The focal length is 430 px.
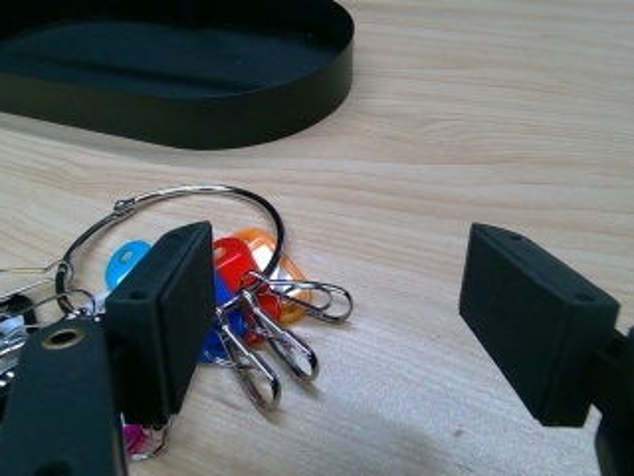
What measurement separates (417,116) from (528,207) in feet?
0.27

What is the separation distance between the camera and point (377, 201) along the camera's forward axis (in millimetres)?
193

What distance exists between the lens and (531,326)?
78 mm

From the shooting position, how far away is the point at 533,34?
309mm

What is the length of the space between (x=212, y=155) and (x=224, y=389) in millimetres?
127

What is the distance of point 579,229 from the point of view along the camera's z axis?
6.99 inches

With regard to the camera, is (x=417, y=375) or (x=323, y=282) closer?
(x=417, y=375)

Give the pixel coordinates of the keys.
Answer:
[222, 288]

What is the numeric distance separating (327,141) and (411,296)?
10.3cm

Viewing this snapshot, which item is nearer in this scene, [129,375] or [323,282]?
[129,375]

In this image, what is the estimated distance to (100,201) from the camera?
19.9cm

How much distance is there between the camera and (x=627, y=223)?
17.9 cm

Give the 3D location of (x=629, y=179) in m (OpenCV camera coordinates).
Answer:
(0.141, -0.026, 0.198)

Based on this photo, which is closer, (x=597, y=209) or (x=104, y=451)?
(x=104, y=451)

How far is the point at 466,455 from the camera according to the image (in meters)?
0.12

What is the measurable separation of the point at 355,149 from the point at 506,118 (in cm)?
8.7

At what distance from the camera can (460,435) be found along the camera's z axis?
0.12 metres

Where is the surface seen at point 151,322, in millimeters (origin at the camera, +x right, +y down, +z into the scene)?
(-26, 13, 65)
